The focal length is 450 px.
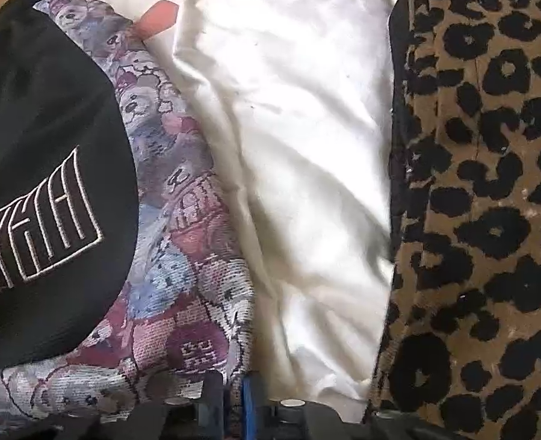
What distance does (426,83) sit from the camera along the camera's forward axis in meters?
0.182

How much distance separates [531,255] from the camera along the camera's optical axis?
0.156m

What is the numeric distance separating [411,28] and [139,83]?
162 mm

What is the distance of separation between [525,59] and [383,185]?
9.6cm

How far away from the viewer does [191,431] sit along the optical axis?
0.276ft

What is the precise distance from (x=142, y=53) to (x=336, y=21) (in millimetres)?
136

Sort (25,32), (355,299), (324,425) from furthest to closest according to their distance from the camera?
(25,32) → (355,299) → (324,425)

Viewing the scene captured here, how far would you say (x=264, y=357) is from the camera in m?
0.177

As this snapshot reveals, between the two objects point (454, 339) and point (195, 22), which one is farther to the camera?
point (195, 22)

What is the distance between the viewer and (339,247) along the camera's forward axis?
0.667ft

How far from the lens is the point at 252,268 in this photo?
0.201m

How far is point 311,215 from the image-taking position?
0.215 meters

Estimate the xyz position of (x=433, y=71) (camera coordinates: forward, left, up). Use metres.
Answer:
(0.182, -0.072, 0.067)

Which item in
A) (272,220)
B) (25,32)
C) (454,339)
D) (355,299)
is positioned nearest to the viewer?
(454,339)

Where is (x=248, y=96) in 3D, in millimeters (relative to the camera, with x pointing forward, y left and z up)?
(272, 13, 77)

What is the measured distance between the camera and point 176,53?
304 millimetres

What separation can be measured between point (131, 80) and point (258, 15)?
0.116 m

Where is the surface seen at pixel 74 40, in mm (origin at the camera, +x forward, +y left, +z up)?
(324, 156, 153)

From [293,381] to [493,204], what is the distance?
4.25 inches

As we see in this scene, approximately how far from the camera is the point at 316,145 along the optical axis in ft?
0.790

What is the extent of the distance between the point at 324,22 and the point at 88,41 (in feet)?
0.597

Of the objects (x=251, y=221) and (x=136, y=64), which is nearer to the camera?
(x=251, y=221)
